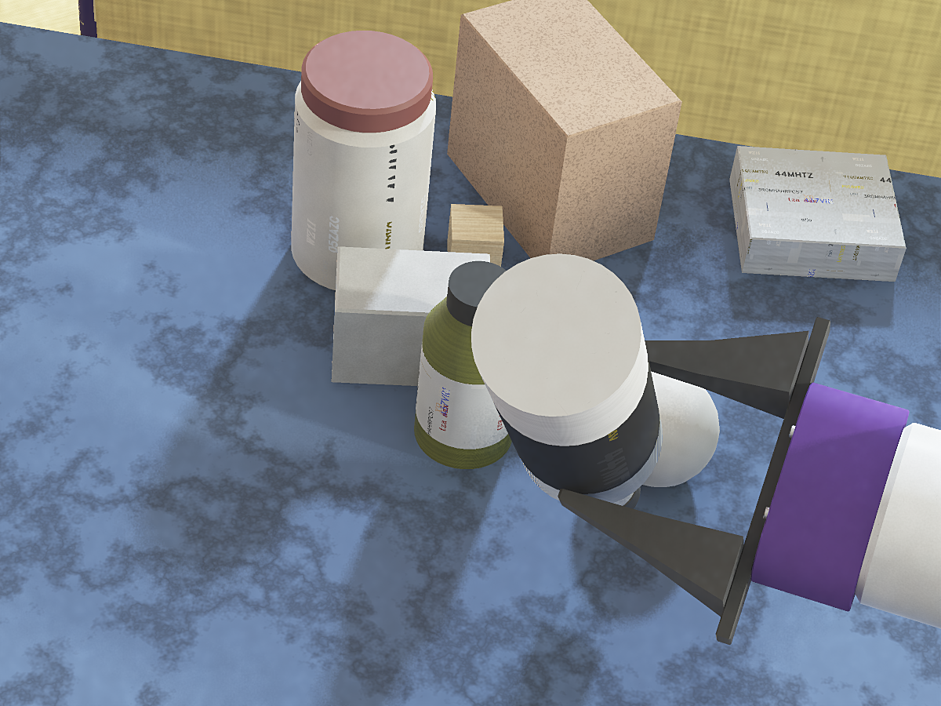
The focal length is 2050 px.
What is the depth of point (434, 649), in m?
0.913
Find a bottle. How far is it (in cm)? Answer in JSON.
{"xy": [455, 380], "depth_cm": 94.2}
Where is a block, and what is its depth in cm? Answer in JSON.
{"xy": [386, 311], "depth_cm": 98.2}
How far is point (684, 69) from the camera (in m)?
1.581
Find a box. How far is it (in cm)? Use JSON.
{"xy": [815, 214], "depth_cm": 109.4}
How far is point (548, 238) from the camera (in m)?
1.063
